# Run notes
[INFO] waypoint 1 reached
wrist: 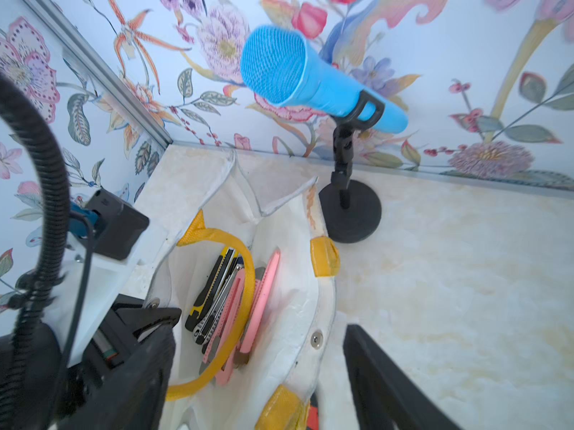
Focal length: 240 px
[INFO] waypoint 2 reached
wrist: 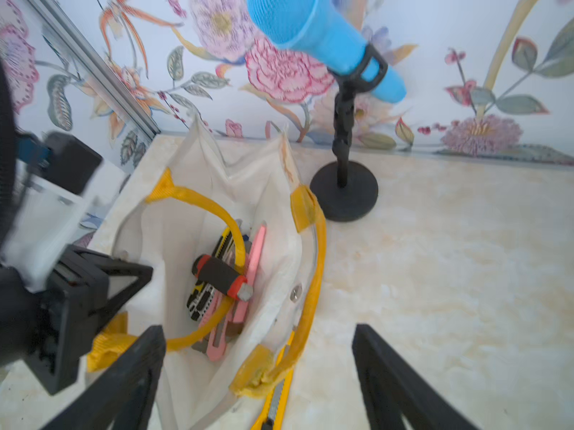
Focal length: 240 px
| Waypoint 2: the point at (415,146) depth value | 44.6 centimeters. |
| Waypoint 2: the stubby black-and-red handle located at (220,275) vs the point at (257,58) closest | The stubby black-and-red handle located at (220,275). |
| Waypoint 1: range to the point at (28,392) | 10.9 centimeters. |
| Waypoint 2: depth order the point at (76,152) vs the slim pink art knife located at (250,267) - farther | The slim pink art knife located at (250,267). |
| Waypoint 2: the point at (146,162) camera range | 58.2 centimeters. |
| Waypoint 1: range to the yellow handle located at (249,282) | 34.3 centimeters. |
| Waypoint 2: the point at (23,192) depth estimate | 12.7 centimeters. |
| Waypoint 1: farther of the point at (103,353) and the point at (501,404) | The point at (501,404). |
